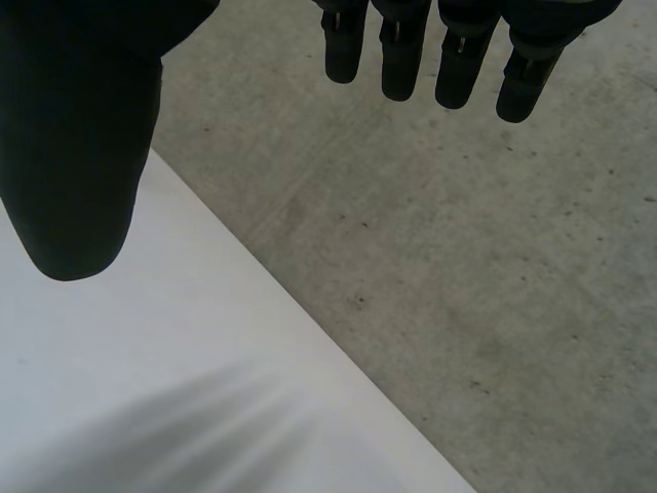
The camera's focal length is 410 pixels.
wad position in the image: Not in frame.
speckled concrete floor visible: 1.
